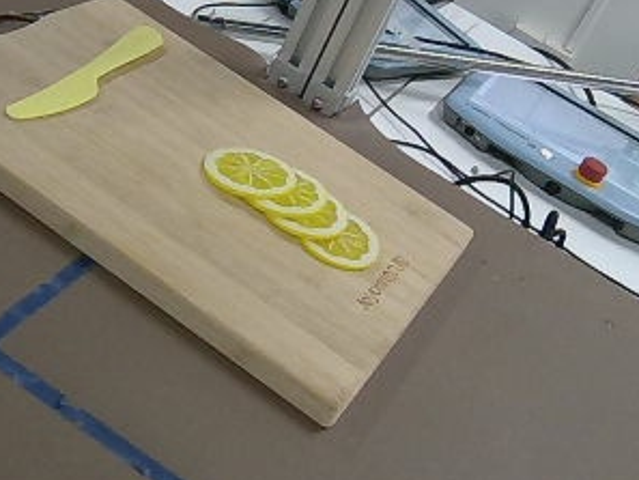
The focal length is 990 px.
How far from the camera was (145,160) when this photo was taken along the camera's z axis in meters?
0.60

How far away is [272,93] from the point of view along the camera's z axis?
2.458 ft

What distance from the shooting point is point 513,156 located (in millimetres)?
1059

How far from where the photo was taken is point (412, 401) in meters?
0.56

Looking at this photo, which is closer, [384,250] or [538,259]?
[384,250]

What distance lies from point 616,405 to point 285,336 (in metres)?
0.24

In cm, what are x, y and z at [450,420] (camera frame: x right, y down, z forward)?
(7.4, 10.2, 56.7)

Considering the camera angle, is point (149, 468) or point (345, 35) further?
point (345, 35)

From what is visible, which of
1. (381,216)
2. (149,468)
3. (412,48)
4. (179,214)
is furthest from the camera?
(412,48)

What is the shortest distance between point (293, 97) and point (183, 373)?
1.027 ft

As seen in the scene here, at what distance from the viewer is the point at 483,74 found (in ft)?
3.88

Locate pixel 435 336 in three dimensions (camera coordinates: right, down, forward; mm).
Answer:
(72, 60, 620)

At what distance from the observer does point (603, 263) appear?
3.268 feet

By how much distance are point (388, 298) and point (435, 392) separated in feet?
0.21

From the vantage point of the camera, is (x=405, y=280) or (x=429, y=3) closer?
(x=405, y=280)

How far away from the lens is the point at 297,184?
0.64 meters

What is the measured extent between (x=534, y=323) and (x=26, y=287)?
340 millimetres

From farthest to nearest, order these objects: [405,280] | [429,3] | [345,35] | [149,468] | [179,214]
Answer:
[429,3] > [345,35] > [405,280] > [179,214] > [149,468]

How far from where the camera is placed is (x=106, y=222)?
546 mm

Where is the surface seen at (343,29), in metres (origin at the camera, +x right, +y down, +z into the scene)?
(0.017, -0.156, 0.730)

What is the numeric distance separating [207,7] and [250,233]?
0.55 metres

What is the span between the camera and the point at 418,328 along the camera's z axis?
619 millimetres

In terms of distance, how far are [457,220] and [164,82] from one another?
227 millimetres
